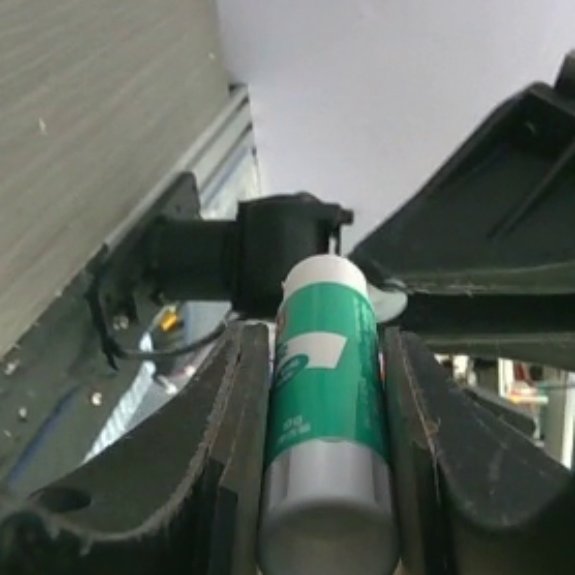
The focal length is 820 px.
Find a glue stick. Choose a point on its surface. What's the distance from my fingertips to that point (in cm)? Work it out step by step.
Where the fingertips would meet: at (324, 335), depth: about 14.9 cm
Glue stick: at (329, 547), depth: about 10.2 cm
Ahead = object depth - fingertip depth = 10.2 - 14.9 = -4.7 cm
Right of the fingertips: about 0.2 cm
Down from the fingertips: about 2.1 cm
Straight-line distance = sqrt(ahead^2 + right^2 + down^2) = sqrt((-4.7)^2 + 0.2^2 + 2.1^2) = 5.2 cm
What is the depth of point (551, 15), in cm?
78.2
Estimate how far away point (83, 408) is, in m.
0.51
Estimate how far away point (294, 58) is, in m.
0.84
